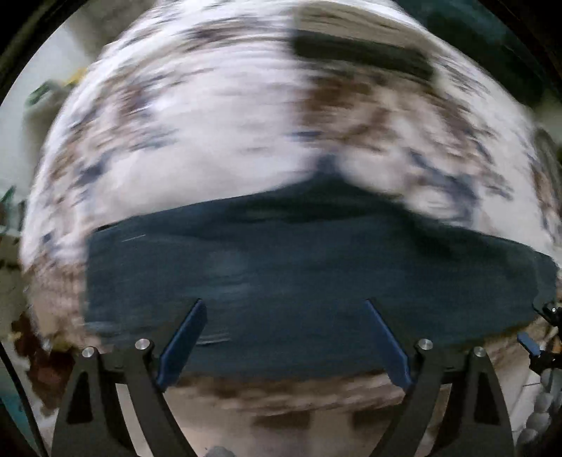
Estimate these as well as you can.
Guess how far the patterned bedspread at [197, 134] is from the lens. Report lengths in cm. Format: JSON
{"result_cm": 26.3}
